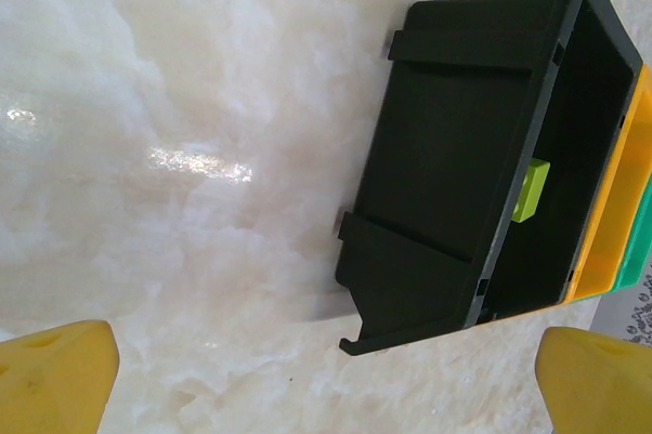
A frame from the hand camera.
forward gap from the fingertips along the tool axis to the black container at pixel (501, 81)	10 cm
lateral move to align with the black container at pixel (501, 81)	7 cm right
